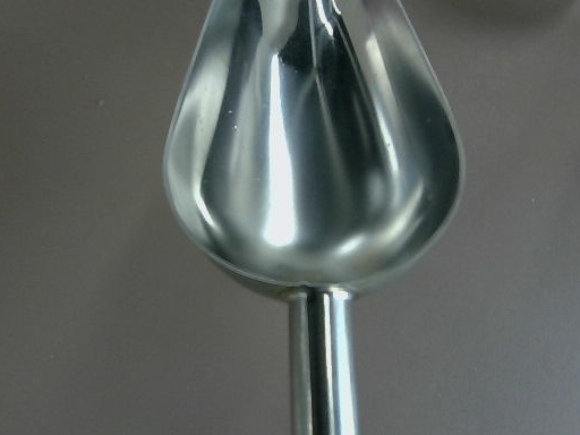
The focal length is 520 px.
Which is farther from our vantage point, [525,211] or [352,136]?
[525,211]

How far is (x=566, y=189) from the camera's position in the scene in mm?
332

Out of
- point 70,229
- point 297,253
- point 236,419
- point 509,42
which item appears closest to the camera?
point 297,253

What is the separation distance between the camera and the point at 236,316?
314mm

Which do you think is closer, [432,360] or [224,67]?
[224,67]

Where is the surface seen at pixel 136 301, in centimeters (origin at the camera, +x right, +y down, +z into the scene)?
(-9.2, 5.1, 31.5)

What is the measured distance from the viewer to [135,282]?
1.042 feet

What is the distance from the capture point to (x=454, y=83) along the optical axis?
0.345 m

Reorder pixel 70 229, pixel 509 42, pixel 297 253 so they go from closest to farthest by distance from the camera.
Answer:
pixel 297 253 < pixel 70 229 < pixel 509 42

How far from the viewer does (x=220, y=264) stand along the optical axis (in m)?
0.158

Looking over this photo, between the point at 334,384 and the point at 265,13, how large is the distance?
0.116 metres

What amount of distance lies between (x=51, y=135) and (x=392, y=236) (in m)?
0.268

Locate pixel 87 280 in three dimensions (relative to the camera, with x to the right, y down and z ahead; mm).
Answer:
(-123, 38, 318)

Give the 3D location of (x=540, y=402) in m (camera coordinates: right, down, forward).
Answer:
(0.144, 0.106, 0.307)

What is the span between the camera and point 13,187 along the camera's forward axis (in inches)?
12.92

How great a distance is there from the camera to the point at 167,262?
32.0cm

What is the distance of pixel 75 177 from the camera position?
0.330 metres

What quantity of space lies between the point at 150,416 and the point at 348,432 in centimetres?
22.0

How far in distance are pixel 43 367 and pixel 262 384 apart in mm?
129

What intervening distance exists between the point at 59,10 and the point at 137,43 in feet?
0.201

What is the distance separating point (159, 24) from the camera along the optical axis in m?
0.352

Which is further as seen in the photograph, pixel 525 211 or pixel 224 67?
pixel 525 211

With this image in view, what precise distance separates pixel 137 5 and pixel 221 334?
9.04 inches
